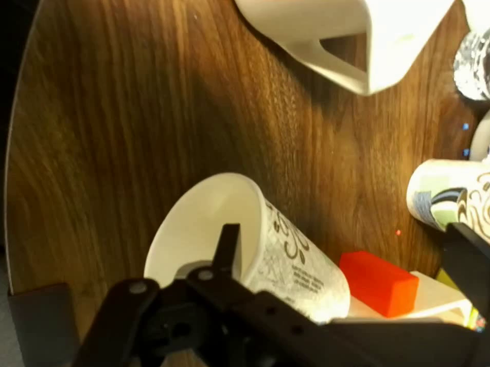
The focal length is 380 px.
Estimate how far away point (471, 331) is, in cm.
9.1
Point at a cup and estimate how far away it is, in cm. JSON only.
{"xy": [283, 266], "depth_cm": 18.5}
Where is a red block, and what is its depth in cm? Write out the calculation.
Pixel: (382, 284)
Edges: (339, 265), (414, 303)
Span in the image = sqrt((414 - 339)^2 + (303 - 265)^2) = 84 px
True span ≈ 6.6 cm
Distance from the camera = focal length * true span / span in the image = 380 * 6.6 / 84 = 29.9 cm
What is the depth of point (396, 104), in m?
0.319
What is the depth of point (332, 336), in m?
0.079
